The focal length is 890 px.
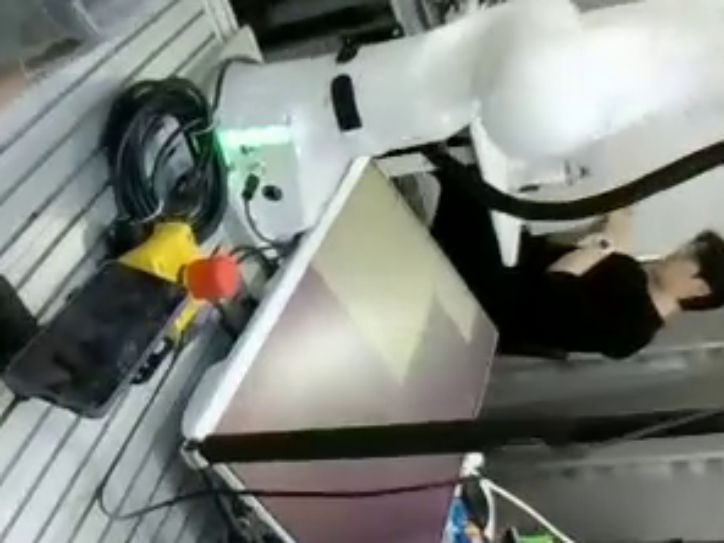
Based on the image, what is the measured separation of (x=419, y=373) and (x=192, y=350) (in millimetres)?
374

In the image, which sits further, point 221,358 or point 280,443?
point 221,358

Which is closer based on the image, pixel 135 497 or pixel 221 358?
pixel 135 497

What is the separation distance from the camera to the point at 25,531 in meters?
0.60

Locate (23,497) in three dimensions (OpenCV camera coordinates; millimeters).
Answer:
(-247, 165, 601)

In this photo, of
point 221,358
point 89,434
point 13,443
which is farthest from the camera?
point 221,358

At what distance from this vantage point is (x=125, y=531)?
0.71 m

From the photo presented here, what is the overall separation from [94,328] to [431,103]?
0.43 m

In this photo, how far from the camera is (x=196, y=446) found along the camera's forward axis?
2.171ft

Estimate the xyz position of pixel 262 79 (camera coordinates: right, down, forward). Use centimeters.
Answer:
(-10.1, -20.4, 92.1)

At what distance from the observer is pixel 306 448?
24.84 inches

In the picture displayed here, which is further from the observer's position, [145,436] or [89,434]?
[145,436]

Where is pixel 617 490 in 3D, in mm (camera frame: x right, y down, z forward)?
(982, 803, 3192)

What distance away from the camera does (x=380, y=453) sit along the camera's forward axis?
61.2 cm

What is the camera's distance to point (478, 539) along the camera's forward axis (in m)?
1.35

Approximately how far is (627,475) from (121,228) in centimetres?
288.5

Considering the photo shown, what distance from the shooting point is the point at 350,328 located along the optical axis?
1042mm

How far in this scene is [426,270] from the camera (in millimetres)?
1259

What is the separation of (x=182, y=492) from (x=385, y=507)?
0.25 metres

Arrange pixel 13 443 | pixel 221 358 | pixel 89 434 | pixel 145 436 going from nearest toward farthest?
pixel 13 443, pixel 89 434, pixel 145 436, pixel 221 358

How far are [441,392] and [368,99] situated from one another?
1.471ft

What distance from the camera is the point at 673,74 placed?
0.77 metres

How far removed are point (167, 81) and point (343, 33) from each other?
1.63 m
